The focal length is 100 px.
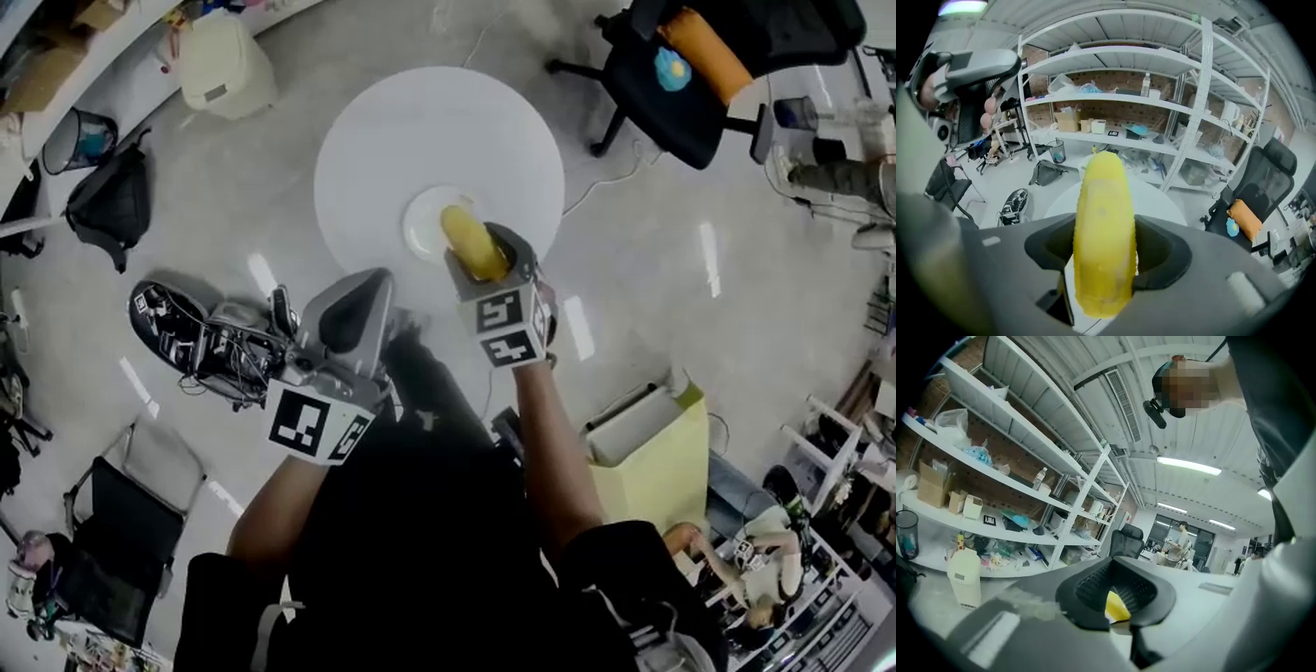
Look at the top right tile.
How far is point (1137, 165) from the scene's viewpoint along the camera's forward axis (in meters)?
1.266

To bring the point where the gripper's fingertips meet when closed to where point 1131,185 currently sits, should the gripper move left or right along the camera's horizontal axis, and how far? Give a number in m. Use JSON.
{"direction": "right", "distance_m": 0.115}

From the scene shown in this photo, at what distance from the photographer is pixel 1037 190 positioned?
1149 mm

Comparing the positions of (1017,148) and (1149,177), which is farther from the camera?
(1017,148)

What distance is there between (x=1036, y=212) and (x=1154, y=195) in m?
1.188

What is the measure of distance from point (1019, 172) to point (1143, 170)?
1.985m

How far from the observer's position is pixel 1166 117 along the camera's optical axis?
1.201m

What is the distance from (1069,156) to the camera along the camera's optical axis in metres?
1.438

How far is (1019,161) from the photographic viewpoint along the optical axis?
63.07 inches

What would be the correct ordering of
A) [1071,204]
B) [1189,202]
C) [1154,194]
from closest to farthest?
[1071,204], [1154,194], [1189,202]

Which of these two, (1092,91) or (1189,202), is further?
(1189,202)

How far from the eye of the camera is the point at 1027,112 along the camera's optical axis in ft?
5.756

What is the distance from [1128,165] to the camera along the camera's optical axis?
125.3cm

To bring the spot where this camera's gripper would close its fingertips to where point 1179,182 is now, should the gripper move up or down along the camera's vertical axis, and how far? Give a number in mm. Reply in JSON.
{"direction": "down", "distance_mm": 146}

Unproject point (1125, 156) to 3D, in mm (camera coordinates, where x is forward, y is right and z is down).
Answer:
(1328, 261, -141)

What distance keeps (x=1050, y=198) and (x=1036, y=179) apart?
14.32 inches

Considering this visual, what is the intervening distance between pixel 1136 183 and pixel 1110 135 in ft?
2.433

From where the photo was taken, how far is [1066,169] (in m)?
1.506

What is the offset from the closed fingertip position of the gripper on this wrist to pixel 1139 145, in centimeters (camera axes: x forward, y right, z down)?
(83.5, 33.2, -26.0)

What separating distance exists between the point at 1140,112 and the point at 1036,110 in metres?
2.058

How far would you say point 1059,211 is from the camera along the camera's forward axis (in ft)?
0.960

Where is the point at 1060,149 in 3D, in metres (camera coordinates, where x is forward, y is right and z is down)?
(1.239, -0.619, -0.226)

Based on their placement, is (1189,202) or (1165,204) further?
(1189,202)

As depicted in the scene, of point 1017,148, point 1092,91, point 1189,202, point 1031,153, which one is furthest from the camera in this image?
point 1017,148

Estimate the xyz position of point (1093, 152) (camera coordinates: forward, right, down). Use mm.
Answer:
(1306, -182, -192)

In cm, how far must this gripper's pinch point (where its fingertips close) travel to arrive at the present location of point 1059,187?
128.9

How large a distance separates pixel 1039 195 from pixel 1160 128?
6.310 feet
